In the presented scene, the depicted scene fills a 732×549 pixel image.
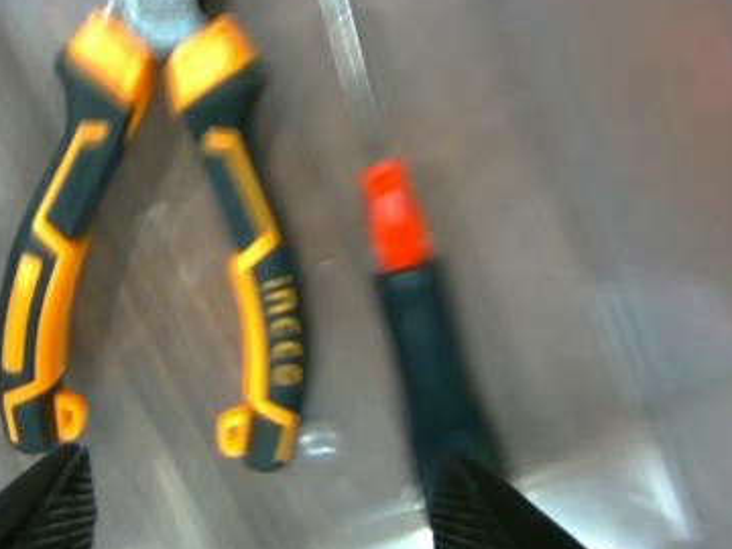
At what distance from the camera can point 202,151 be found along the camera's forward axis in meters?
0.148

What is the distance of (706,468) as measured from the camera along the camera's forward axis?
18.9 cm

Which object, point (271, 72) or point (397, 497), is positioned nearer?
point (271, 72)

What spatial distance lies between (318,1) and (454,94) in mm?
38

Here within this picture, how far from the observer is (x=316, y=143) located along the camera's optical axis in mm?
157

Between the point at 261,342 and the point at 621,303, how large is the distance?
8.9 cm

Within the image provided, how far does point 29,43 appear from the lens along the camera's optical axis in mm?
145

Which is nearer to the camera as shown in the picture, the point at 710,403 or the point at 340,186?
the point at 340,186

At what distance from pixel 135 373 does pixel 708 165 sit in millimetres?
151

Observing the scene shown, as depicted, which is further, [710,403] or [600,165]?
[710,403]

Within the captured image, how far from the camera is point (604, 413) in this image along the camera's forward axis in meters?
0.182

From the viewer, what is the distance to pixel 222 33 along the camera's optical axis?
14.1 cm

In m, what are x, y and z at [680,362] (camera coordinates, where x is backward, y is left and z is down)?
(-0.180, -0.077, 0.022)

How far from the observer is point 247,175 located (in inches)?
5.85

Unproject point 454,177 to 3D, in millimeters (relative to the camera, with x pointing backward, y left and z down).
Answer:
(-161, -20, -23)

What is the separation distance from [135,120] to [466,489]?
4.34 inches

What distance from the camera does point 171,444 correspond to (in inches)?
7.01

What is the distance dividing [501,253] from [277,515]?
0.094 metres

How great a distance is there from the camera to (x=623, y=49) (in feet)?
0.516

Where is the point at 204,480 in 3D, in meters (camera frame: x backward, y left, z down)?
(-0.182, 0.045, 0.057)

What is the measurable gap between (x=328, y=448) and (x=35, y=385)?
0.254 feet
